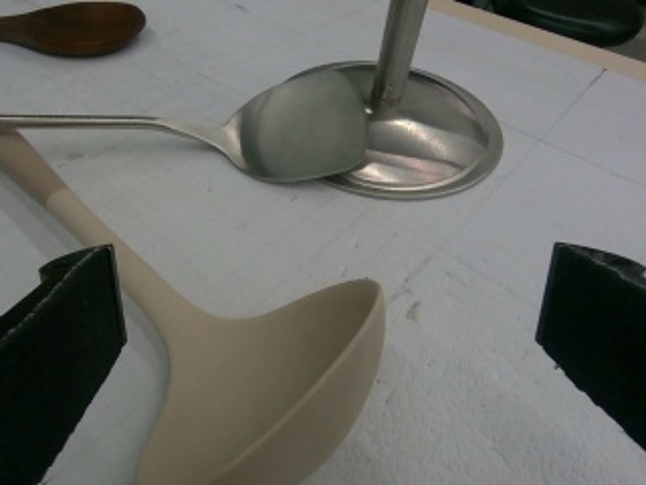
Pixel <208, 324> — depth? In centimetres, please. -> 16.3 centimetres
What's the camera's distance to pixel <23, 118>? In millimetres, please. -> 220 millimetres
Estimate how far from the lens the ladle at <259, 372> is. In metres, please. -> 0.140 metres
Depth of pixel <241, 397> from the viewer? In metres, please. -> 0.135 metres
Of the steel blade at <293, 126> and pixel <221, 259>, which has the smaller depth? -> pixel <221, 259>
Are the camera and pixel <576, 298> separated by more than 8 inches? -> no
